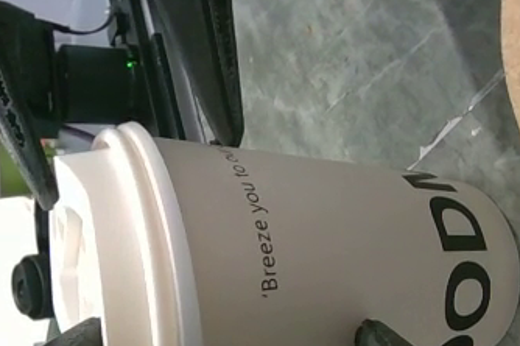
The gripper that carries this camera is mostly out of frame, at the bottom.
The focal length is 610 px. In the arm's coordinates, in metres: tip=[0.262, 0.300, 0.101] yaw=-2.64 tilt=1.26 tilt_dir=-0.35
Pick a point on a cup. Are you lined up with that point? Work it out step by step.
Cup: pixel (323, 292)
Going straight down, the gripper lands at: (501, 307)
Offset right in the picture ≈ 0.015 m (measured in the arm's xy plane; from this camera angle, the point appears left of the landing spot)
Offset up in the picture ≈ 0.011 m
Picture right, in the arm's axes = (cos(yaw), sin(yaw)) = (cos(-2.64), sin(-2.64)) = (-0.877, -0.481)
Picture up, in the arm's axes = (-sin(yaw), cos(yaw)) = (0.481, -0.877)
Move = offset right × picture right + offset up × picture up = 0.015 × (-0.877, -0.481) + 0.011 × (0.481, -0.877) = (-0.008, -0.017) m
Target = tip + move = (0.262, 0.300) + (-0.008, -0.017) = (0.254, 0.283) m
Distance to move = √((-0.008)² + (-0.017)²) = 0.019 m
Lined up (within 0.02 m)? 0.019 < 0.02, so yes
